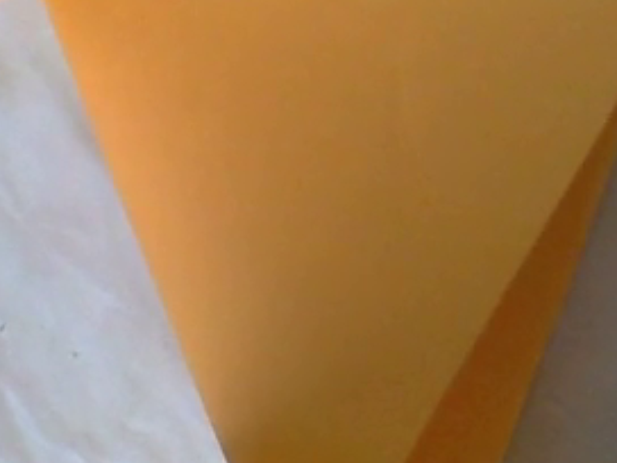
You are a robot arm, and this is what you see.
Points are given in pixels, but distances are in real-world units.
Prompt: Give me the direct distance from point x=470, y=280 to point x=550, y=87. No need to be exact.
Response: 2 centimetres

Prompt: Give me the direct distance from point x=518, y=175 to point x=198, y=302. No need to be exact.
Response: 4 centimetres

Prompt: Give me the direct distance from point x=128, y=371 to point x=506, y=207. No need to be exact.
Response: 6 centimetres

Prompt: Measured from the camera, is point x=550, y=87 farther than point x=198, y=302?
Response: No

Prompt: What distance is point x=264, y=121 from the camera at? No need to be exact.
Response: 9 centimetres

